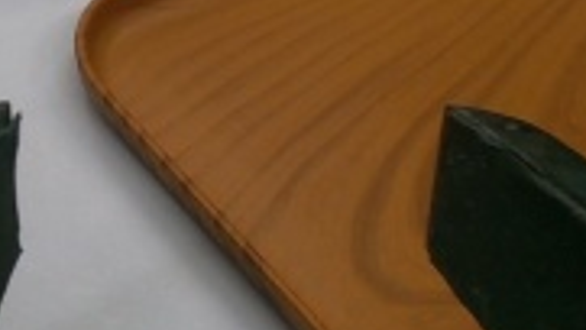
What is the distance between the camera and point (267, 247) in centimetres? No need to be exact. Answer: 19 centimeters
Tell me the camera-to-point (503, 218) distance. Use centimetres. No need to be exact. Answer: 9 centimeters
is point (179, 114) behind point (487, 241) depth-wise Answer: yep
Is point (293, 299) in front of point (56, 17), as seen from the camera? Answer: yep
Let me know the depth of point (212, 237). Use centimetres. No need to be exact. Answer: 19 centimeters
